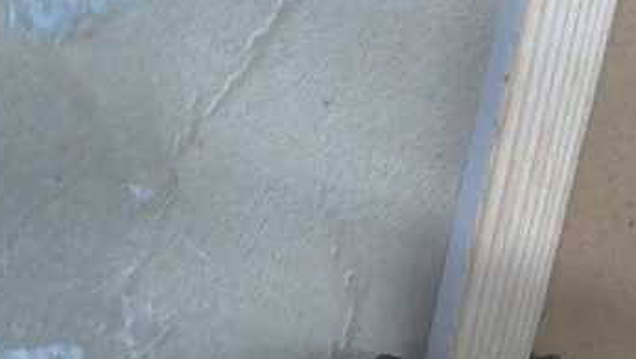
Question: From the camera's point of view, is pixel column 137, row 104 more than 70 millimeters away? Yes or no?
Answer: yes

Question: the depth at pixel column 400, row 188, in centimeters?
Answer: 14.9 centimeters

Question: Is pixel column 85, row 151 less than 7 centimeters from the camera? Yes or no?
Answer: no

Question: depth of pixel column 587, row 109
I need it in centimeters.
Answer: 13.3 centimeters

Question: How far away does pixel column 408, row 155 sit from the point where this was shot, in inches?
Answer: 5.8 inches

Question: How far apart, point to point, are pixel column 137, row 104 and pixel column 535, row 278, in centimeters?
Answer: 7.5 centimeters

